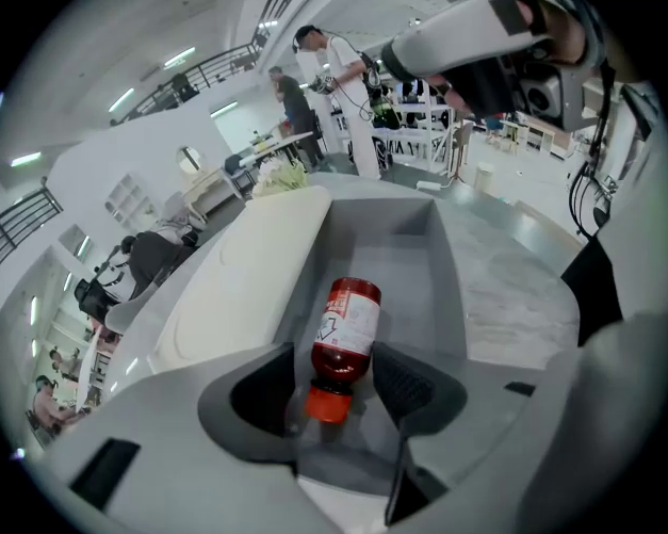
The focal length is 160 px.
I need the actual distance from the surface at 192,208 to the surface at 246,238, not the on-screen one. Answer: Looks like 3844 millimetres.
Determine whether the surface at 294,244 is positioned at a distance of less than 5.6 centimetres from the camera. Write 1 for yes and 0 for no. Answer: 0
